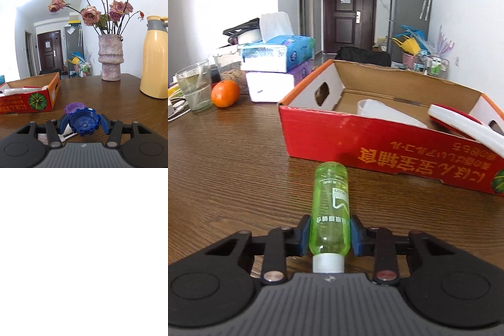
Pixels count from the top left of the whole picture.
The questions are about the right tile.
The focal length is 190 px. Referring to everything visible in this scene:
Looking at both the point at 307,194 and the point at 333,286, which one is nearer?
the point at 333,286

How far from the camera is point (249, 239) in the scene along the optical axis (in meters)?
0.084

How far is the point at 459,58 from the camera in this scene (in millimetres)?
1228

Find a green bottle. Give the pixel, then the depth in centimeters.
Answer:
(331, 204), 13.8 centimeters

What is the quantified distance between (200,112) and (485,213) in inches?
21.20

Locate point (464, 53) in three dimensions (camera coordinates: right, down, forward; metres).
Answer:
(1.073, -0.959, 1.125)

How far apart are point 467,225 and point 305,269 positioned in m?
0.168

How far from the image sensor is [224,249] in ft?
0.244

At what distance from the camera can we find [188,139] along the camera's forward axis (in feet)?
0.869

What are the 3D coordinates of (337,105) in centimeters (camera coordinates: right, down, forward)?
(0.3, -11.2, 33.3)

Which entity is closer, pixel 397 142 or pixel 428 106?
pixel 397 142

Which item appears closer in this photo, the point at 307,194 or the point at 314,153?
the point at 307,194

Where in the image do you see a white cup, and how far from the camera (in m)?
[386,112], 0.206 m

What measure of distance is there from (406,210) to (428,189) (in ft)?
0.142

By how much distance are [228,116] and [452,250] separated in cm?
37.8

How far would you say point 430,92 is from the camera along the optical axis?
1.094 ft

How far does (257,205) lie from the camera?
0.592ft

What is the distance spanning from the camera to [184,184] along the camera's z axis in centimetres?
19.4

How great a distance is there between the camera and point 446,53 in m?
1.484

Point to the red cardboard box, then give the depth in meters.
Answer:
[396,152], 0.189 meters
